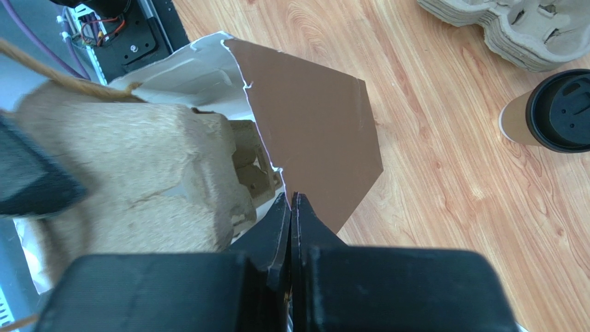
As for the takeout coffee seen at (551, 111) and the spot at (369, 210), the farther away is the spot at (369, 210).
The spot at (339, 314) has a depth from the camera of 3.0 centimetres.
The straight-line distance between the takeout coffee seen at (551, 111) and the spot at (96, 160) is 39.6 centimetres.
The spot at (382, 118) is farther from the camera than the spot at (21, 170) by 34.9 centimetres.
